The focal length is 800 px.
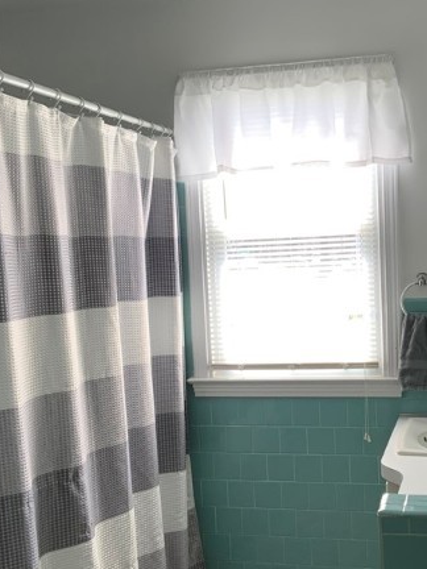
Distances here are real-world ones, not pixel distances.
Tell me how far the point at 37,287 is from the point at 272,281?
4.22 feet

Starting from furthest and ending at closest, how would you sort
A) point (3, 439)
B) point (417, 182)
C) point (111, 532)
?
point (417, 182)
point (111, 532)
point (3, 439)

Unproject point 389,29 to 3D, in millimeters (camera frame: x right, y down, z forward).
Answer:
(736, -1065, 3312)

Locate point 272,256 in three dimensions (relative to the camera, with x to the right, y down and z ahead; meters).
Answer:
(0.26, -0.12, 3.51)

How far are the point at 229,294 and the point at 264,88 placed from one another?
0.91 meters

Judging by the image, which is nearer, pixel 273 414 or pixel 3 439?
pixel 3 439

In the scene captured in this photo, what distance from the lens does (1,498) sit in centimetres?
227

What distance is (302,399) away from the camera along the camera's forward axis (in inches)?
137

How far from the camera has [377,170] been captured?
3342 mm

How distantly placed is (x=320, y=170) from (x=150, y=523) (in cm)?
161

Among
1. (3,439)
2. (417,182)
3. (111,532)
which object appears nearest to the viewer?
(3,439)

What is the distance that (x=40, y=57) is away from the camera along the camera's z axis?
3800 mm

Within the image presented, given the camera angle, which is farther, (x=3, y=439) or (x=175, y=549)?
(x=175, y=549)

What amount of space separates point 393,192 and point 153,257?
3.42 ft

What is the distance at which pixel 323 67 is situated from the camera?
3.36 metres

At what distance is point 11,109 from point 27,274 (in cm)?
49

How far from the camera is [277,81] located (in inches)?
134

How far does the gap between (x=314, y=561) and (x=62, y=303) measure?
173 centimetres

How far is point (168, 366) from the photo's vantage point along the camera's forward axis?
11.1ft

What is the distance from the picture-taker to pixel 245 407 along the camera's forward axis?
3.56 meters

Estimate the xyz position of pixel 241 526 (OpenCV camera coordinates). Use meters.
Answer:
(0.13, 1.09, 3.57)

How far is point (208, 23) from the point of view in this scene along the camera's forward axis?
3.55 meters

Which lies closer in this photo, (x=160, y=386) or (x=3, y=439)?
(x=3, y=439)
